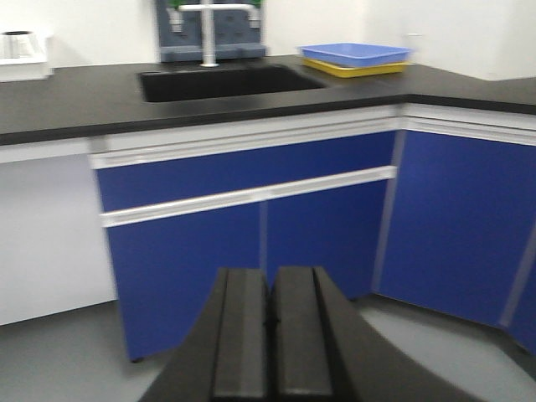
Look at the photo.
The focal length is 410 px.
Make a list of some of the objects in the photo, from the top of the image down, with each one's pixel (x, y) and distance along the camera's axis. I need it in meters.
1. white faucet: [210, 33]; 1.397 m
2. blue plastic tray: [352, 54]; 1.478 m
3. white box: [37, 67]; 1.231 m
4. yellow plastic tray: [339, 71]; 1.255 m
5. black sink: [182, 85]; 1.382 m
6. blue cabinet: [464, 213]; 1.179 m
7. blue cabinet: [337, 230]; 1.227 m
8. blue cabinet: [165, 270]; 1.077 m

